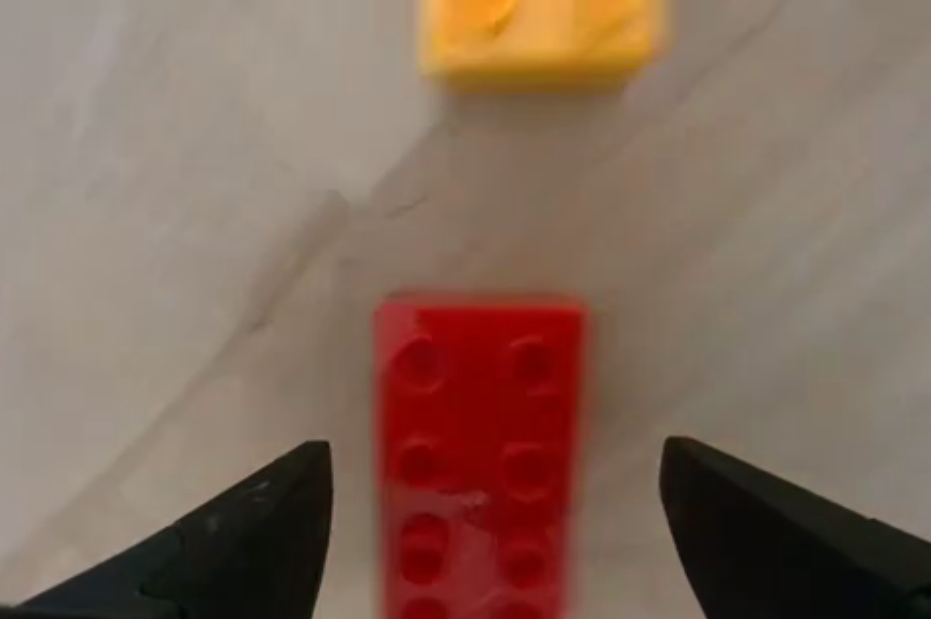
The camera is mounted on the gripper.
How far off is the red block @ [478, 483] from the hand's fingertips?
approx. 15 millimetres

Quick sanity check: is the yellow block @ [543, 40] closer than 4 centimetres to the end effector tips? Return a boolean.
false

